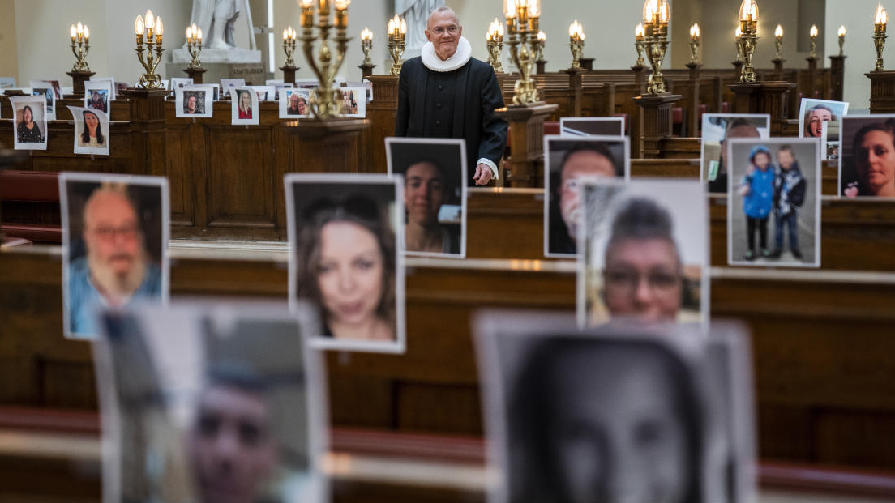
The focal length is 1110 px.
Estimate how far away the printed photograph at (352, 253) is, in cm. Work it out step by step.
Edges: (344, 173), (346, 350)
Actual size ≈ 37.6 cm
Size in the image = √((346 - 344)² + (350 - 173)²) = 177 px
Distance = focal length × actual size / size in the image = 1110 × 37.6 / 177 = 235.8 cm
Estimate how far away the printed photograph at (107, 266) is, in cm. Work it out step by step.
Edges: (92, 173), (92, 339)
Actual size ≈ 38.3 cm
Size in the image = 339 - 173 = 166 px
Distance = focal length × actual size / size in the image = 1110 × 38.3 / 166 = 256.1 cm
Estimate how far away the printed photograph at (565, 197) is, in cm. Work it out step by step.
Edges: (573, 136), (573, 257)
Actual size ≈ 37.5 cm
Size in the image = 257 - 136 = 121 px
Distance = focal length × actual size / size in the image = 1110 × 37.5 / 121 = 344.0 cm
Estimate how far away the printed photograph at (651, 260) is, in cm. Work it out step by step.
Edges: (641, 178), (641, 320)
Actual size ≈ 27.7 cm
Size in the image = 320 - 178 = 142 px
Distance = focal length × actual size / size in the image = 1110 × 27.7 / 142 = 216.5 cm
